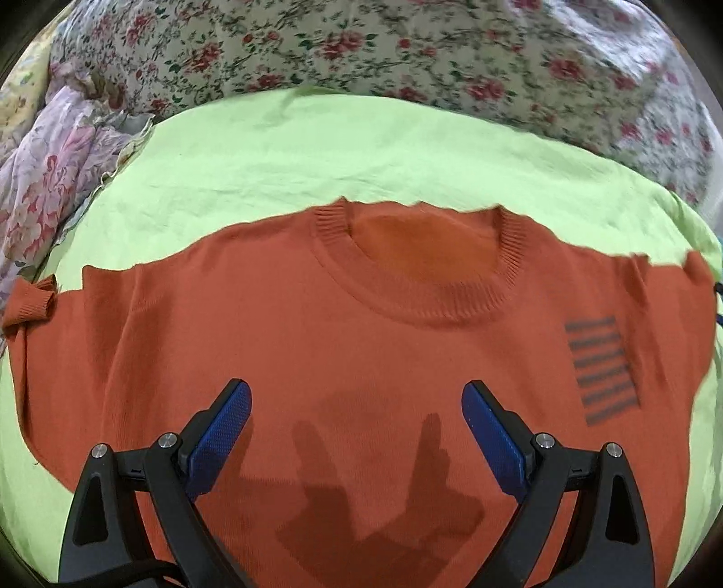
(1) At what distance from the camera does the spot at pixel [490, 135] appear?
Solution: I'd say 25.8 centimetres.
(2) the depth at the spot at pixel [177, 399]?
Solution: About 14.1 centimetres from the camera.
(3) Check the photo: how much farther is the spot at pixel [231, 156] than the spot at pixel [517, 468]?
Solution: Looks like 18.7 centimetres.
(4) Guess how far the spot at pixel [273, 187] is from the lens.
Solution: Roughly 22.1 centimetres.
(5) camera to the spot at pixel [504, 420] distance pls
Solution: Around 7.7 centimetres.
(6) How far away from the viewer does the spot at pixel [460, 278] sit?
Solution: Roughly 17.9 centimetres from the viewpoint.
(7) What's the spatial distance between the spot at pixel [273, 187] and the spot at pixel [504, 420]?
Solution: I'd say 23.6 centimetres.
